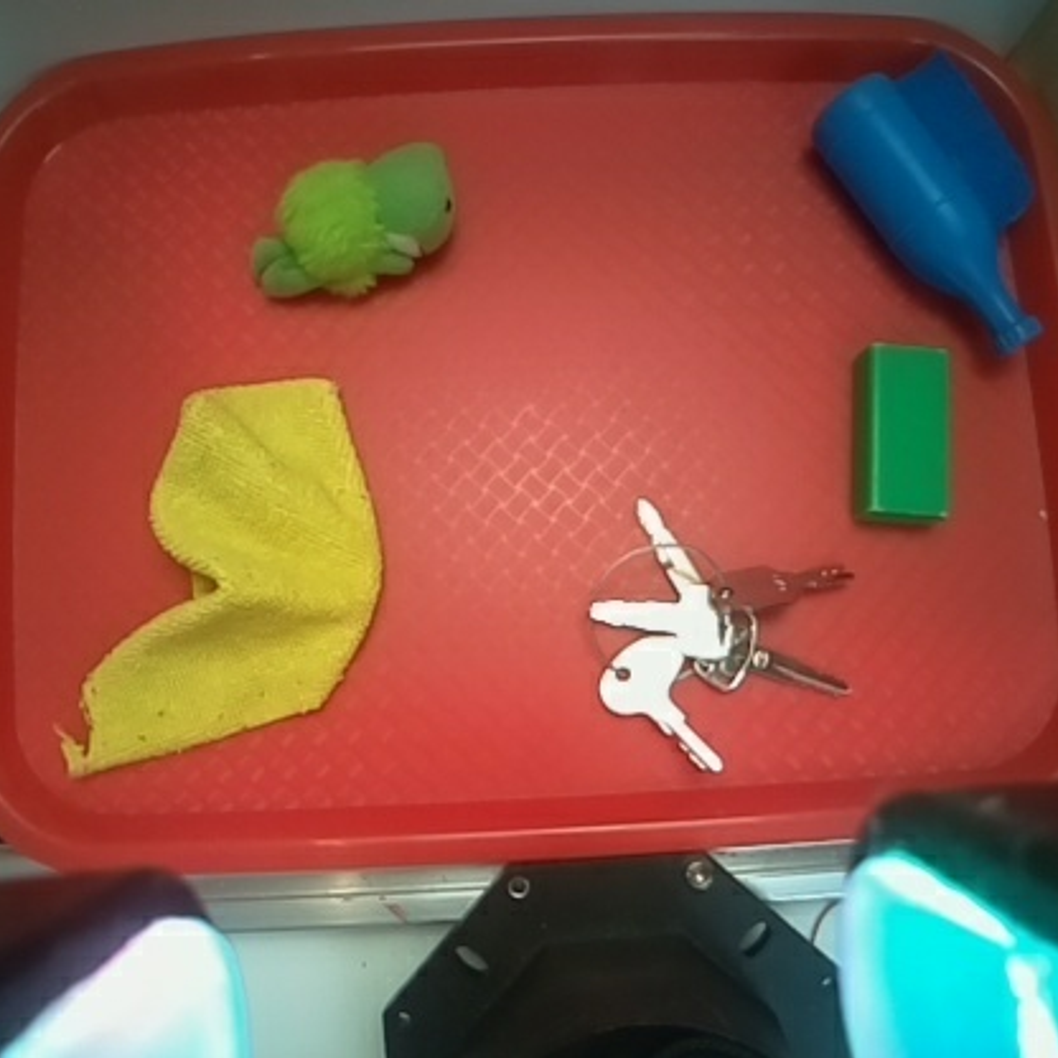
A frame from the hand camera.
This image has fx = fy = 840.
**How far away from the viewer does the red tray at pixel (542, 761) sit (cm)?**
29.0

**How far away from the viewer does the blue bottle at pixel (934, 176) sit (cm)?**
28.7

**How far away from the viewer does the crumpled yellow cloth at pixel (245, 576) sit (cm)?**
26.9

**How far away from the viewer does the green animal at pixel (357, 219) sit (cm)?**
27.8

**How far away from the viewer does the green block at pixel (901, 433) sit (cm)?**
29.2

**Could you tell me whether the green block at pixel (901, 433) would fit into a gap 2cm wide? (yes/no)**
no

